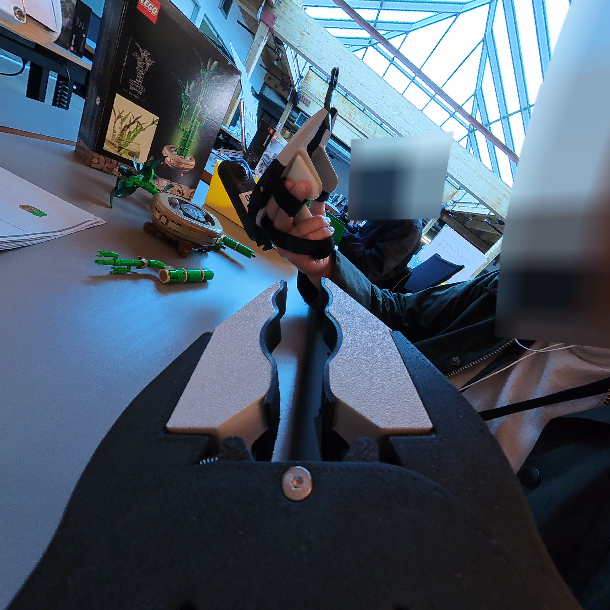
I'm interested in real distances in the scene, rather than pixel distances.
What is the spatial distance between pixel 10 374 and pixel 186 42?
20.28 inches

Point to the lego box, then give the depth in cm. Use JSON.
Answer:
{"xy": [148, 85], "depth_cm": 40.1}

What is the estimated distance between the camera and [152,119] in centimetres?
43.2

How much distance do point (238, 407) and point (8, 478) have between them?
0.136 metres

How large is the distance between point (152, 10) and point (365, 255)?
98.3 cm

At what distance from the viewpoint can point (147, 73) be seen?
1.283 feet

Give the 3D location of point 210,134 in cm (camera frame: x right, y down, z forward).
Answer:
(-19.0, -34.4, 51.5)

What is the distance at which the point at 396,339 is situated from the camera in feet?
0.300

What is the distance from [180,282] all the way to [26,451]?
21.1cm

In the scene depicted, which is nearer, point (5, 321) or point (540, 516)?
point (5, 321)

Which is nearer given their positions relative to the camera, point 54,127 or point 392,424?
point 392,424

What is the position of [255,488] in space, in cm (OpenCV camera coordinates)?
(-1.0, 3.5, 4.9)

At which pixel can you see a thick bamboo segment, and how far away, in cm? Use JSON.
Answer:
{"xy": [185, 274], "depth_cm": 30.2}

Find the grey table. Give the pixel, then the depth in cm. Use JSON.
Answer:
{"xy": [82, 346], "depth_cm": 18.2}

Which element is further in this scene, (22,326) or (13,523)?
(22,326)

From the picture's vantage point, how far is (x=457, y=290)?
0.439 meters

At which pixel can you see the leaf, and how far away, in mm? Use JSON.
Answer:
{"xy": [333, 87], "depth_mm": 243}

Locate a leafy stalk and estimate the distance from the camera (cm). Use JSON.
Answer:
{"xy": [138, 179], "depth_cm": 38.4}

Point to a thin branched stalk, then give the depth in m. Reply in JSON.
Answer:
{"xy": [128, 262], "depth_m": 0.263}

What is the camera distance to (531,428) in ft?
0.865

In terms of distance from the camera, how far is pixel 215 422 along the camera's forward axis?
0.065 m

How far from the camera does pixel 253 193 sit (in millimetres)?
302

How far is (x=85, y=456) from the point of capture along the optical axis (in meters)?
0.137
